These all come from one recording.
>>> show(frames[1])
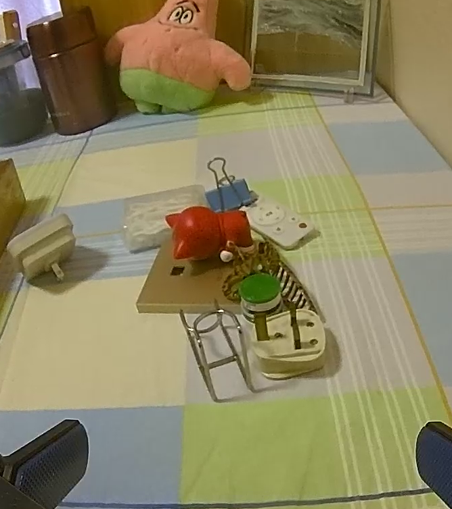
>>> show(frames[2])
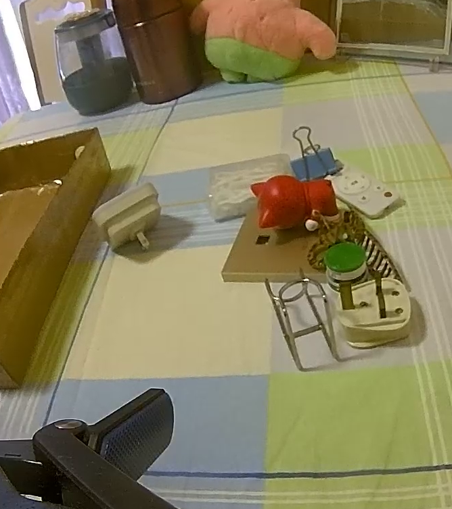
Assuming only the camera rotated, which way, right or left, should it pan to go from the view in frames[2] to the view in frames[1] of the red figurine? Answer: Right
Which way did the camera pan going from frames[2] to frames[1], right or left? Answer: Right
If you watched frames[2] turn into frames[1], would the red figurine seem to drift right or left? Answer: Left
